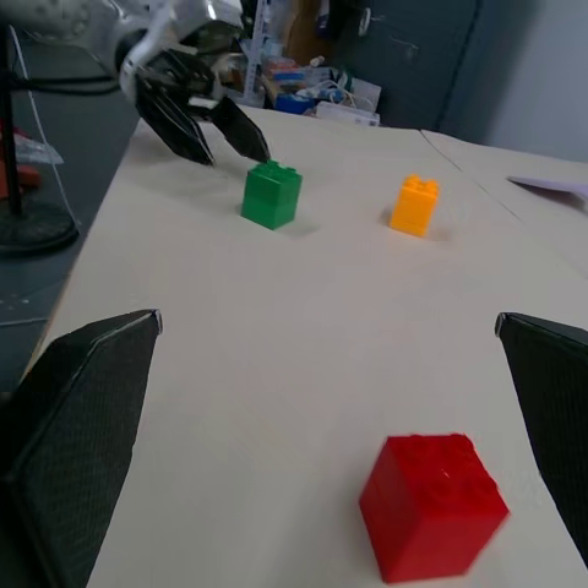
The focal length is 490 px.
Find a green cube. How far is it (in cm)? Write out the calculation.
Location: (272, 190)
Endpoints: (264, 226), (277, 164)
Size in pixels = √((277 - 264)² + (226 - 164)²) = 63 px
Physical size ≈ 4.6 cm
Distance from the camera = focal length × physical size / size in pixels = 490 × 4.6 / 63 = 35.8 cm
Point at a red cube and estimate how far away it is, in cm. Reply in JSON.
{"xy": [433, 507], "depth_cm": 13.8}
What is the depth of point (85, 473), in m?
0.066
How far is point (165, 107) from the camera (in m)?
0.384
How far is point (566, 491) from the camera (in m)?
0.076
